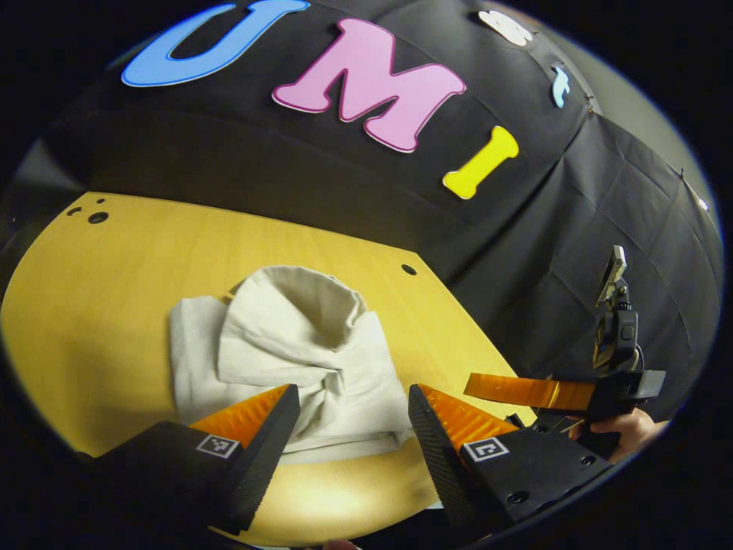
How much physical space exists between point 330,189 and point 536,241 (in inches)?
31.34

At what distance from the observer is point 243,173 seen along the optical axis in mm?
420

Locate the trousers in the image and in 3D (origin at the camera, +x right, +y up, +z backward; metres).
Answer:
[297,359], at (-0.063, -0.089, -0.207)

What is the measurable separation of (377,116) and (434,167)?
0.725ft

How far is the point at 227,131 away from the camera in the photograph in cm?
32.2

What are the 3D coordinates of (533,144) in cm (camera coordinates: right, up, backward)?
(54.6, 48.0, -54.5)

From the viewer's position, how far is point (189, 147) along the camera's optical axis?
321 mm

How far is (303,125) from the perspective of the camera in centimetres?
36.7

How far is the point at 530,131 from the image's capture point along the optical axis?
1.652ft

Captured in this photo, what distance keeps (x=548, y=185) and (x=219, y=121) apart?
1.05 m

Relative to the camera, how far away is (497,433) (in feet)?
0.24

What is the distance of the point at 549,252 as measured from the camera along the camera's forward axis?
770 millimetres

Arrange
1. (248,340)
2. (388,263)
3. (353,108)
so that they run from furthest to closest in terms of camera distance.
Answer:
(388,263)
(353,108)
(248,340)

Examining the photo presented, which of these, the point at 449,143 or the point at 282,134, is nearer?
the point at 282,134

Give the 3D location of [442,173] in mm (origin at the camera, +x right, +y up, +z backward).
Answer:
(200, 300, -568)

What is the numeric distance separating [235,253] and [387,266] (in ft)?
1.29

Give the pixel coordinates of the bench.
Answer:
(121, 282)

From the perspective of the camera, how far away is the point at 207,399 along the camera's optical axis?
0.15 metres

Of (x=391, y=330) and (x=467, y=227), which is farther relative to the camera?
(x=467, y=227)
